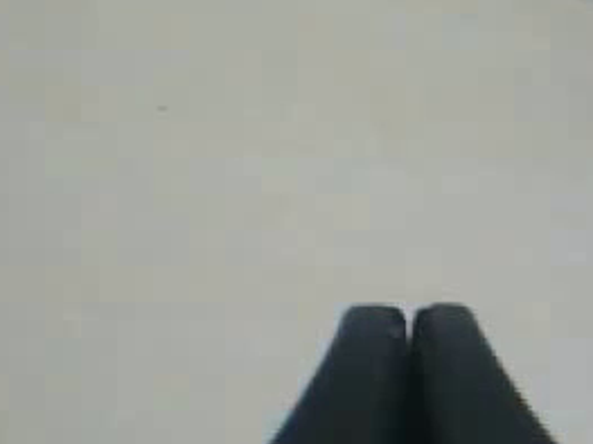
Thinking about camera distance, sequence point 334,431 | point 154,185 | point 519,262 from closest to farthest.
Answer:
1. point 334,431
2. point 154,185
3. point 519,262

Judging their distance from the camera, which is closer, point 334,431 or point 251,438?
point 334,431

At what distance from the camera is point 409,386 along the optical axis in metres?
0.100

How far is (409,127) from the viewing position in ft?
1.878

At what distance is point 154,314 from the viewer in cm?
45.9

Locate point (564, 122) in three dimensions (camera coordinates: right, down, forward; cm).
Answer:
(15.4, -5.6, 62.9)

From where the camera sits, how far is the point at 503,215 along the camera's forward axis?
57.0 cm

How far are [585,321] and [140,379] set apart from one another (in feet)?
0.765

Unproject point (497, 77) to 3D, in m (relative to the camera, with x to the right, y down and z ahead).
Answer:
(0.114, -0.082, 0.623)

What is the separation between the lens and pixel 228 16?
55.7cm

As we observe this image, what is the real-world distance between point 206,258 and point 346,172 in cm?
9.2

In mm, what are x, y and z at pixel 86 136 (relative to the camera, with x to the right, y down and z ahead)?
(-89, -37, 487)

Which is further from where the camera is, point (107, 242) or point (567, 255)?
point (567, 255)

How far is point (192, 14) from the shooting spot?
548mm

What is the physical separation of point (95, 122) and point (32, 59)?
1.56 inches

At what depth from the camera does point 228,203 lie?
50.1 cm

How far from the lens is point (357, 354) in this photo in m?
0.104

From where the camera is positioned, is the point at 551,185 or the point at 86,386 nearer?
the point at 86,386

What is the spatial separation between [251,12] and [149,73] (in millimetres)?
75

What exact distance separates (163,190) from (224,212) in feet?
0.093

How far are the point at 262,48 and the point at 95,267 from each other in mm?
156

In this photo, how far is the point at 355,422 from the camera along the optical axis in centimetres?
9.3

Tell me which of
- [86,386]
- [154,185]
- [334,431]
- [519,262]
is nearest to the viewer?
[334,431]
